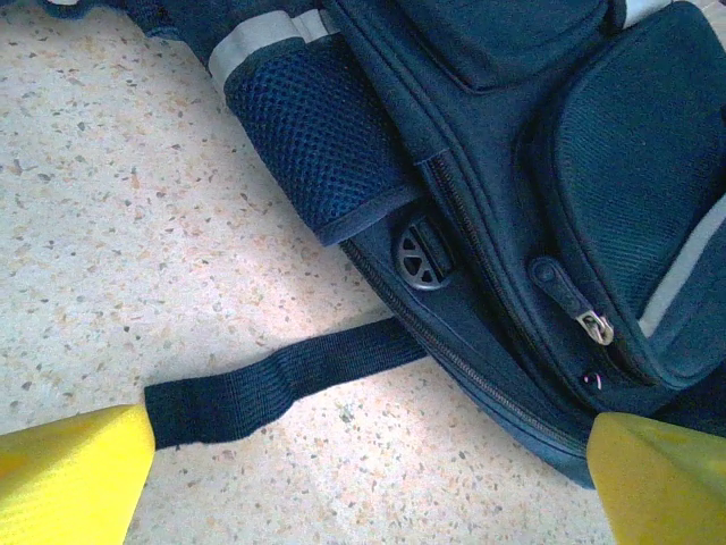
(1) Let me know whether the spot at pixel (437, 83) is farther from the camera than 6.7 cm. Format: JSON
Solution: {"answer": true}
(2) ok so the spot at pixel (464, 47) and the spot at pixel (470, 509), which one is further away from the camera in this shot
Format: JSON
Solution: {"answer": "spot at pixel (470, 509)"}
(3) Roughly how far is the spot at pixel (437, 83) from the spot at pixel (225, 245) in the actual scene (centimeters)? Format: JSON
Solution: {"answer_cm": 11.2}
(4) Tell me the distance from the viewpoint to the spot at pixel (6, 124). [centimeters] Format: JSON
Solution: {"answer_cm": 16.7}
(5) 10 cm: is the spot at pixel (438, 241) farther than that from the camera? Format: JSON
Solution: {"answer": true}
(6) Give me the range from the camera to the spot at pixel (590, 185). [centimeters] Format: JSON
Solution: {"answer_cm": 18.2}
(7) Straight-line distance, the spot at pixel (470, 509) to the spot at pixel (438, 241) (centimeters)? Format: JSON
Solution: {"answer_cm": 14.8}
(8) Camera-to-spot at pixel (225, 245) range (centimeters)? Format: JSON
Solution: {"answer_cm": 19.8}
